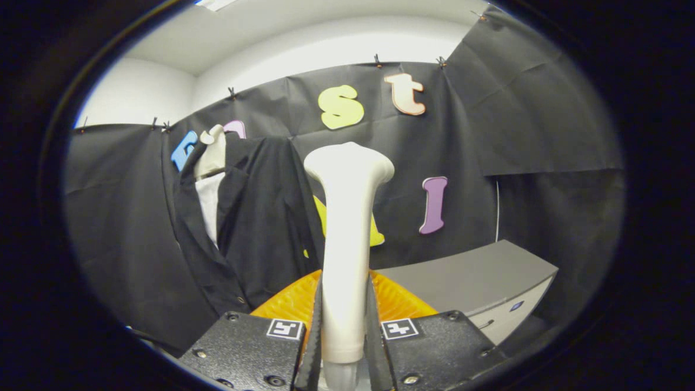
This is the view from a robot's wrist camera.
**Give me the depth of the surface at (462, 143).
Options: 73.1 centimeters | 14.7 centimeters | 25.1 centimeters | 42.8 centimeters**
73.1 centimeters

**In three-dimensional space, how far apart are the surface at (286, 200) and the surface at (383, 249)?
Options: 216.2 centimeters | 58.1 centimeters | 416.9 centimeters | 112.1 centimeters**
58.1 centimeters

**If I'm looking through this camera, how far away is the surface at (273, 277)?
Options: 128.1 centimeters | 65.4 centimeters | 33.4 centimeters**
33.4 centimeters

**the camera and the surface at (249, 317) less than 3.5 centimeters apart?
Options: No | Yes**
No

